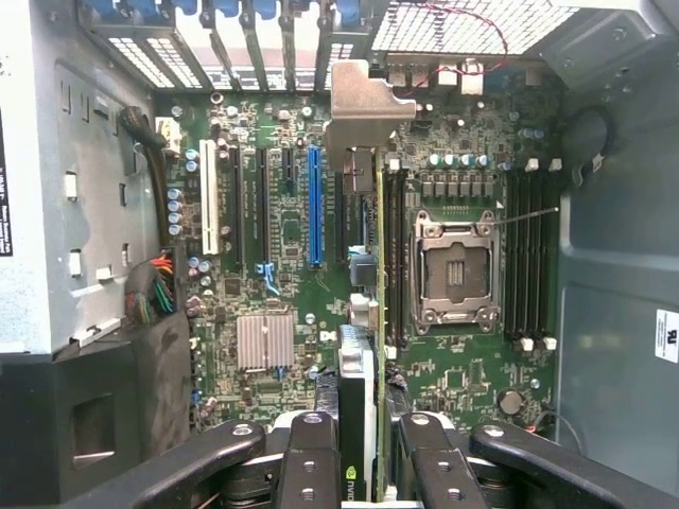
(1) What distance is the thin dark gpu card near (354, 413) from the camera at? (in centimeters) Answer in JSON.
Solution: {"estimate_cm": 12.8}
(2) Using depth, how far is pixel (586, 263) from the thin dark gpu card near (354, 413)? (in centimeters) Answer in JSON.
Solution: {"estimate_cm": 27.5}
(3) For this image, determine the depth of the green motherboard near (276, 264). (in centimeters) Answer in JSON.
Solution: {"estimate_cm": 33.5}
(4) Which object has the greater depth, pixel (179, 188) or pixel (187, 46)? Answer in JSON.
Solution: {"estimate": "pixel (179, 188)"}
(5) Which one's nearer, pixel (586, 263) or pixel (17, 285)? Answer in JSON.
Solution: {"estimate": "pixel (17, 285)"}
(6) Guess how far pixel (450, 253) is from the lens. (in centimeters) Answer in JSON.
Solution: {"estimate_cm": 34.4}
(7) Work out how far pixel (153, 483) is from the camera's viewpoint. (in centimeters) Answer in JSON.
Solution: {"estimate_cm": 7.7}
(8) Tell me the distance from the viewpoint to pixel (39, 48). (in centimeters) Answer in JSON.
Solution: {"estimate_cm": 18.3}
